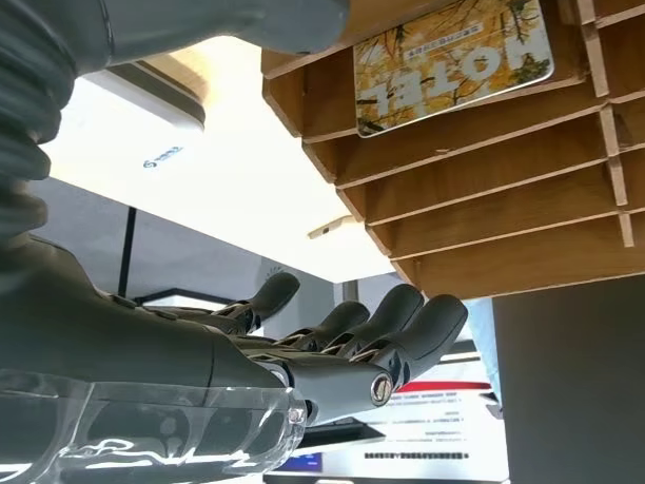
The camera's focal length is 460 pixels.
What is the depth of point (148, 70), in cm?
25.8
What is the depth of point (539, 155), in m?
0.177
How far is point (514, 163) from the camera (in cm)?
18.0
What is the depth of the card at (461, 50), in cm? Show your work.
Physical span ≈ 5.4 cm
Edge pixels: (354, 87), (544, 23)
Span in pixels = √((544 - 354)² + (87 - 23)²) = 200 px
Depth = focal length × physical span / span in pixels = 460 × 5.4 / 200 = 12.4 cm
